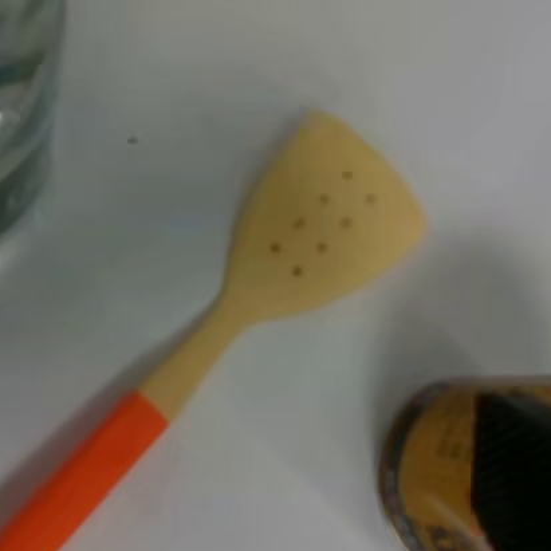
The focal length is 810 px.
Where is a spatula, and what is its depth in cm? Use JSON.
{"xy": [330, 220], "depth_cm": 21.9}
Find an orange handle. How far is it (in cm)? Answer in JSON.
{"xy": [69, 498], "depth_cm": 19.3}
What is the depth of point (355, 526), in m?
0.209
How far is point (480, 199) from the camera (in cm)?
22.9
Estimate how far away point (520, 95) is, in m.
0.235
